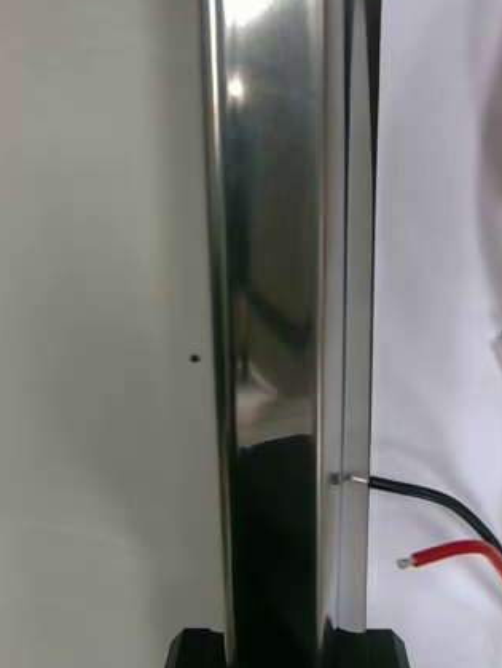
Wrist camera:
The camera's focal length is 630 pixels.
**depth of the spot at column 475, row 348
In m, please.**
0.106m

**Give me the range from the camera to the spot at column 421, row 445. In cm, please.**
11.1cm

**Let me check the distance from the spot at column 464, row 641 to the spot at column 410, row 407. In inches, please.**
2.1in

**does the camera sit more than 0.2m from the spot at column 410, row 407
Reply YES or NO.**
NO

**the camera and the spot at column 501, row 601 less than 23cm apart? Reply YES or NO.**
YES

